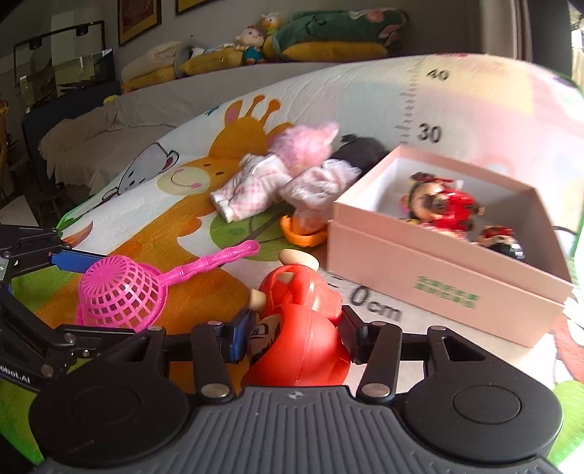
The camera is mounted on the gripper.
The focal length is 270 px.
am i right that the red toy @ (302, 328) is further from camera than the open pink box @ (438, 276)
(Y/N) N.
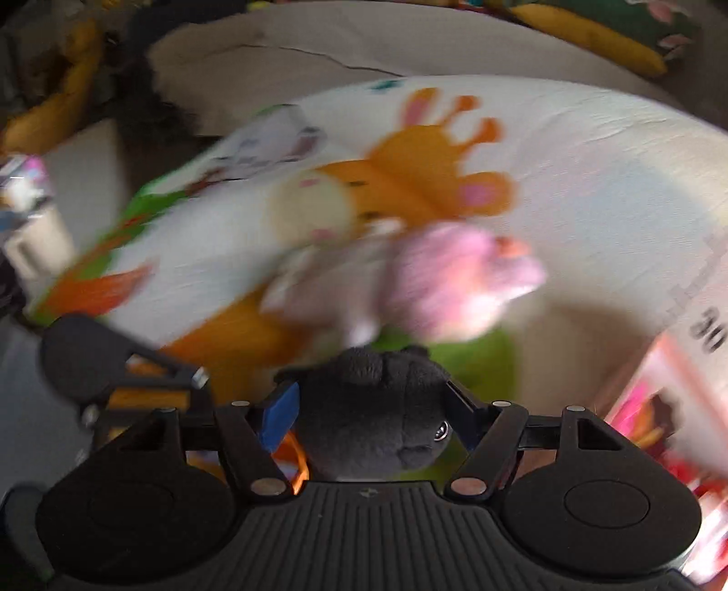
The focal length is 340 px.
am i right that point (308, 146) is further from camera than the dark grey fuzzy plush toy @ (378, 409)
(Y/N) Y.
